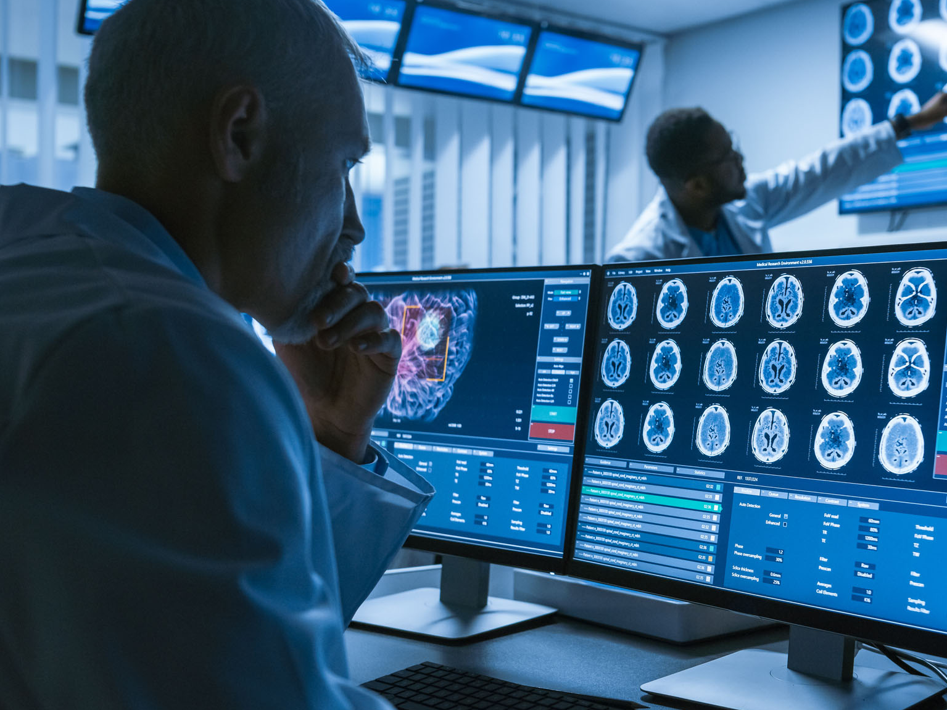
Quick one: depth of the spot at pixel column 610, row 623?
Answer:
About 163cm.
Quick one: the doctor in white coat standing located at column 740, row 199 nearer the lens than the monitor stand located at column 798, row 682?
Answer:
Nope.
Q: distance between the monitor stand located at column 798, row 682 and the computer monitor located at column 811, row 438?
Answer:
About 24cm.
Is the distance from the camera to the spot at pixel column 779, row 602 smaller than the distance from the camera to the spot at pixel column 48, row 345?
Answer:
Nope.
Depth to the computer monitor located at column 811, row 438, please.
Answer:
About 135cm.
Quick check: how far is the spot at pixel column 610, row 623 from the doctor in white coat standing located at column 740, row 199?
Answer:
About 166cm.
